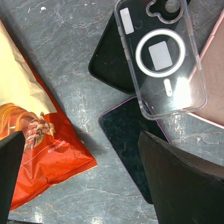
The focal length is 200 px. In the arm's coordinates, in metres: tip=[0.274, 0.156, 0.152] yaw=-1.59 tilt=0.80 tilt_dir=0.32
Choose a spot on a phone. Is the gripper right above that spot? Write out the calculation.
Phone: pixel (127, 140)
Spot straight below the gripper: (113, 112)
Offset right in the picture ≈ 0.020 m
Offset up in the picture ≈ -0.039 m
Picture right, in the arm's axes = (cos(yaw), sin(yaw)) = (cos(-1.59), sin(-1.59)) = (-0.019, -1.000)
Picture up, in the arm's axes = (-sin(yaw), cos(yaw)) = (1.000, -0.019)
Move = offset right × picture right + offset up × picture up = 0.020 × (-0.019, -1.000) + (-0.039) × (1.000, -0.019) = (-0.039, -0.019) m
New position = tip + move = (0.274, 0.156) + (-0.039, -0.019) = (0.235, 0.137) m
Distance to move = √((-0.039)² + (-0.019)²) = 0.043 m
Lined up (within 0.02 m)? 0.043 ≥ 0.02, so no
